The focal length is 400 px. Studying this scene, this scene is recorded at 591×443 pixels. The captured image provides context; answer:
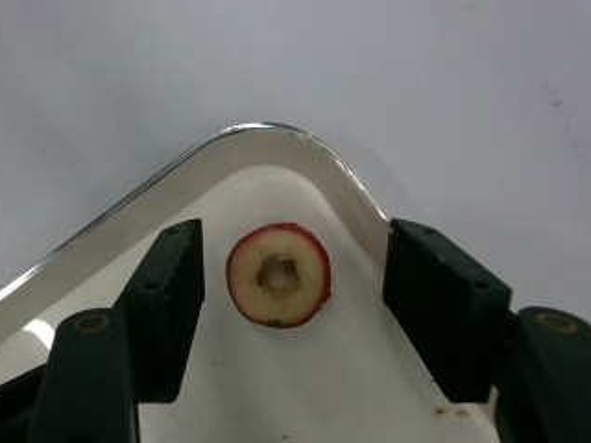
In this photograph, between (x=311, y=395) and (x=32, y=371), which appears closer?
(x=32, y=371)

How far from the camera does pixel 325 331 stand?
0.125m

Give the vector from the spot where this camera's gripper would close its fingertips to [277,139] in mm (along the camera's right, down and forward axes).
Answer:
(-4, -32, 3)

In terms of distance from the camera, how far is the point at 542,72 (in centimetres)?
13.3

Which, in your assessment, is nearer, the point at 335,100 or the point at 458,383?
the point at 458,383

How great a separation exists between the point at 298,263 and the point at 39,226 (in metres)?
0.091

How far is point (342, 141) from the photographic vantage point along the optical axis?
13.1 cm

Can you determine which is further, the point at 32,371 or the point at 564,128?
the point at 564,128

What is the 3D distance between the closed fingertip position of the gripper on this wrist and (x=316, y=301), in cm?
1.5

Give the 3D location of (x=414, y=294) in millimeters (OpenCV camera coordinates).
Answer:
(25, 16, 88)

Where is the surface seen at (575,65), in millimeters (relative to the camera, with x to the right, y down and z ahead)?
(87, -49, 133)

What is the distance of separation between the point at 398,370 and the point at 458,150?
0.071m

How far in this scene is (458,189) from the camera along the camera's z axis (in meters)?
0.131

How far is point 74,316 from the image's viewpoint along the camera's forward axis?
65mm

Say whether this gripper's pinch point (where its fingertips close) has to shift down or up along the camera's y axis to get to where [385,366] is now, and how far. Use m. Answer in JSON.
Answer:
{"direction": "down", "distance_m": 0.036}

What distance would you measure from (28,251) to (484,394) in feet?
0.453

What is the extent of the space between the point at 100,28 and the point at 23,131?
4.5cm

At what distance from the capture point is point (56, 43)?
13.3 cm

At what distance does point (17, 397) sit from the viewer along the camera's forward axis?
0.194 ft

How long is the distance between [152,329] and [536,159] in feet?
0.407

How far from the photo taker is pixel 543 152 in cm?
13.1

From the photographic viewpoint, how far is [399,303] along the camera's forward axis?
94 millimetres

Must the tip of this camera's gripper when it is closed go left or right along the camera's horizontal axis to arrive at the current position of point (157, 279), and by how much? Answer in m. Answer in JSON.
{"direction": "left", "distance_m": 0.024}

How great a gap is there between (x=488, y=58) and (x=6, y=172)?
0.166m

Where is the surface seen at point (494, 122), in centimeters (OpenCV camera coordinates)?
(6.2, -3.1, 13.2)
